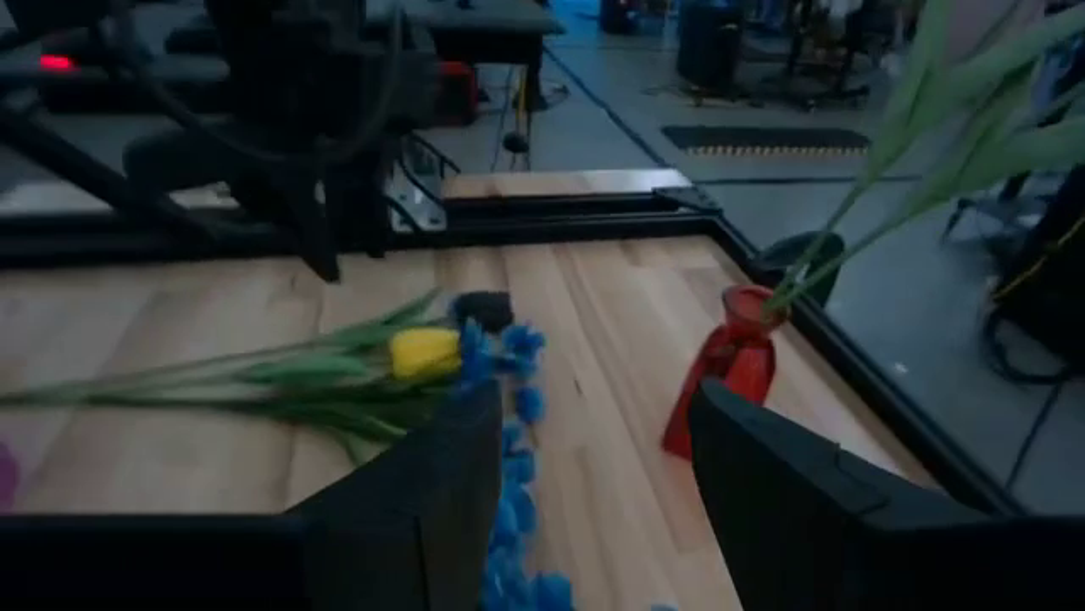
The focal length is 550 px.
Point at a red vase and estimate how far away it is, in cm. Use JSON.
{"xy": [736, 357], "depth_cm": 30.5}
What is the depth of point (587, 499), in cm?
31.4
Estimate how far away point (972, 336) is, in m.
1.869
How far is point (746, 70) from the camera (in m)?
4.237
